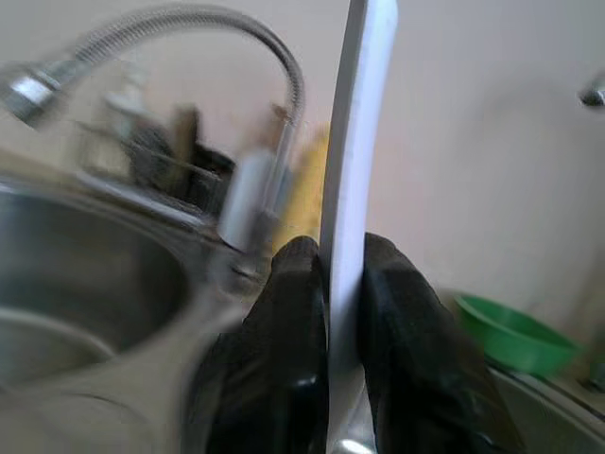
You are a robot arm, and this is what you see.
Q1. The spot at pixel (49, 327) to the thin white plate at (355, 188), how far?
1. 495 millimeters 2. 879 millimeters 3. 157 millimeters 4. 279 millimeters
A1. 1

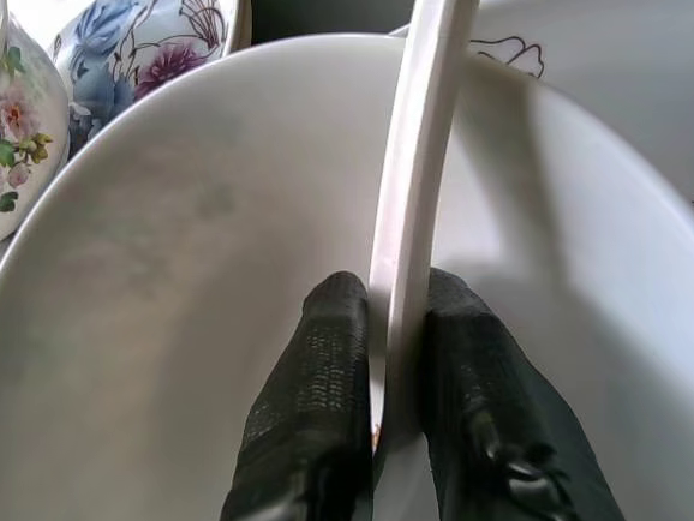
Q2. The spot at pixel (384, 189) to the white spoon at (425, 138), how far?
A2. 11 millimeters.

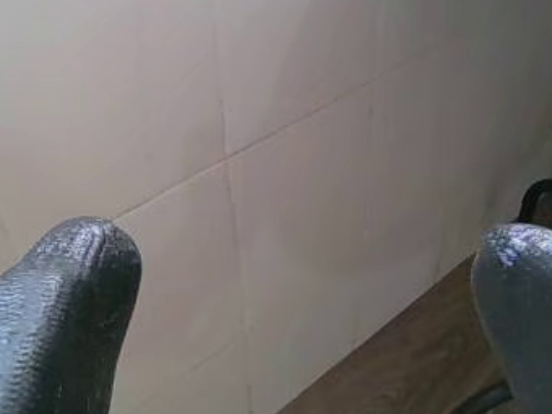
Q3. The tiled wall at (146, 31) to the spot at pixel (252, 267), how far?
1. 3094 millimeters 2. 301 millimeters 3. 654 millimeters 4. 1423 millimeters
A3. 2

